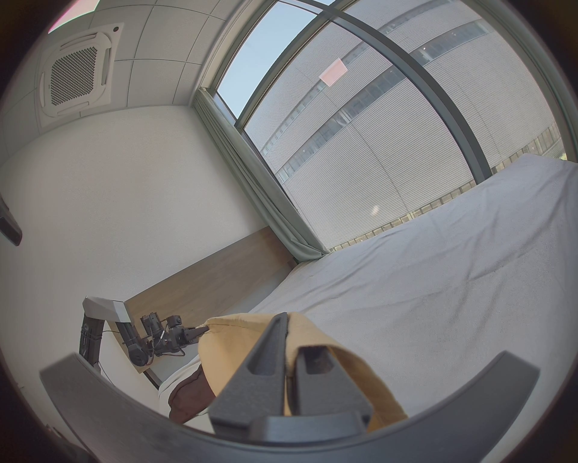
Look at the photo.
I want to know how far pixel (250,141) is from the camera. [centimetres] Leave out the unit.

149.6

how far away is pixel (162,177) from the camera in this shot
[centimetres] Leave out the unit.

108.8

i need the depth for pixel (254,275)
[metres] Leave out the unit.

1.191

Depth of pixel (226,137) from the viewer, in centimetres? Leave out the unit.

140.6

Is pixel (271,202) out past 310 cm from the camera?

No

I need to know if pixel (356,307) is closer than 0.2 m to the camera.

No

